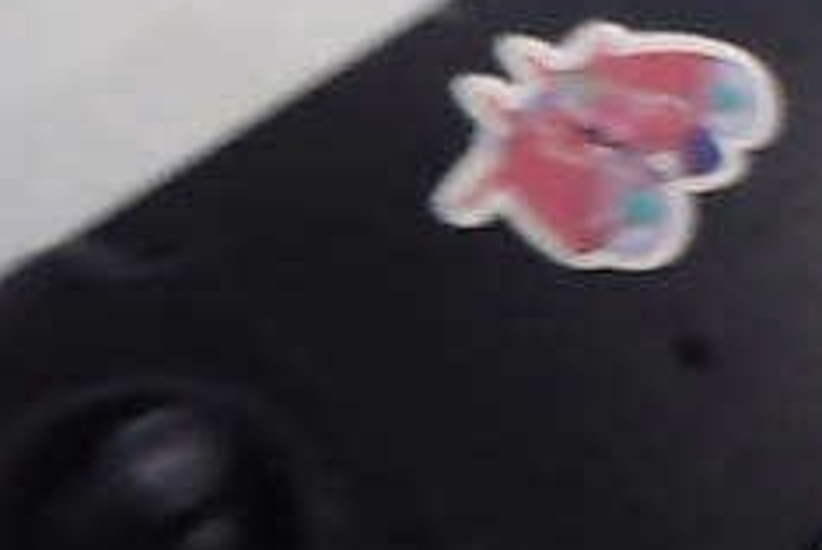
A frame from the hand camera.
(1) I'm about to grab the reddish sticker. How wide is it?
Options: 0.8 inches | 4.7 inches | 2.6 inches | 1.5 inches
Solution: 1.5 inches
(2) What's the depth to the reddish sticker?
Options: 4.5 inches | 7.9 inches
Solution: 7.9 inches
